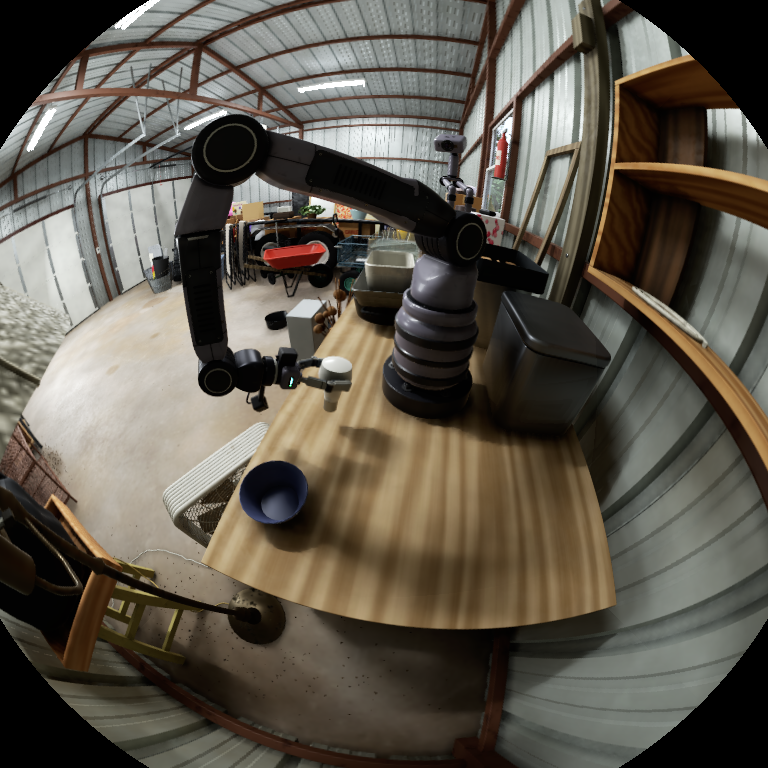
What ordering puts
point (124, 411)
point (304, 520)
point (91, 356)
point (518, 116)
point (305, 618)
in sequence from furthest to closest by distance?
1. point (91, 356)
2. point (124, 411)
3. point (518, 116)
4. point (305, 618)
5. point (304, 520)

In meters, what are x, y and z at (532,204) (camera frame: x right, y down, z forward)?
(0.693, -0.837, 0.938)

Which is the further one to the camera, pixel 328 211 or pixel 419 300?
pixel 328 211

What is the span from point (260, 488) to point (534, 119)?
199.4 cm

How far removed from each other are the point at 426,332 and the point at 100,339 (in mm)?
4808

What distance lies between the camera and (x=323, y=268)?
129.07 inches

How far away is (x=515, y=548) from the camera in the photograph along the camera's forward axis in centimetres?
33.7

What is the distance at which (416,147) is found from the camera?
433.0 cm

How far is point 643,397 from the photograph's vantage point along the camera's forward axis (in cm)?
41.0

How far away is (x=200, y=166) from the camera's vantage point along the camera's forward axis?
0.157m

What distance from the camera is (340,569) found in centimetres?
31.5

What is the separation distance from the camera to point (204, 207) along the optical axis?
193 mm

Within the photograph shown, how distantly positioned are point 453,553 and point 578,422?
0.621 m

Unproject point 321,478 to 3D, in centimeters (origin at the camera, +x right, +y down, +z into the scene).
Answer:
(-10.5, 15.9, 43.0)

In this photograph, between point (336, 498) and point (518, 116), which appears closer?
point (336, 498)

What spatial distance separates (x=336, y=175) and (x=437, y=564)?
0.519 metres

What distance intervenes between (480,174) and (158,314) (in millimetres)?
4497

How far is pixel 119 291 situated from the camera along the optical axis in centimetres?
391.8

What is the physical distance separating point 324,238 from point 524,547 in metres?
4.103

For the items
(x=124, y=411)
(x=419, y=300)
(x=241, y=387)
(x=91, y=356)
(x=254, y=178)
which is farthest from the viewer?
(x=254, y=178)

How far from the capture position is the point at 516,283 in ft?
1.900

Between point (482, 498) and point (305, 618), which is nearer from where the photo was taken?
point (482, 498)

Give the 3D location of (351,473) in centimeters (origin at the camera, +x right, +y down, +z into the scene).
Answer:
(-5.5, 15.2, 44.2)
